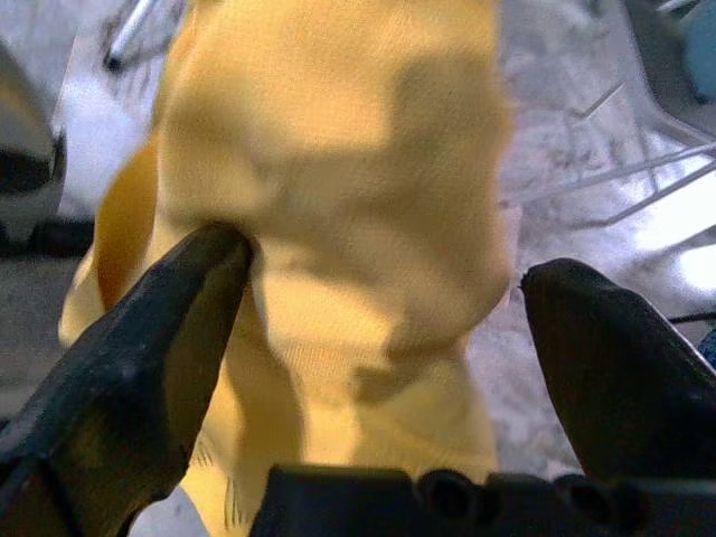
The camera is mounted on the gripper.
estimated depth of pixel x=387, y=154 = 7.7 centimetres.
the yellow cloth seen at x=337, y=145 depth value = 7.9 centimetres.
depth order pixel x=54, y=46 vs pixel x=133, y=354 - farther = Pixel x=54, y=46.
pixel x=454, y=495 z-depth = 5.4 centimetres.
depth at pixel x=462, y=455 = 10.1 centimetres.
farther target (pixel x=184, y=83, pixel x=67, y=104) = Pixel x=67, y=104.
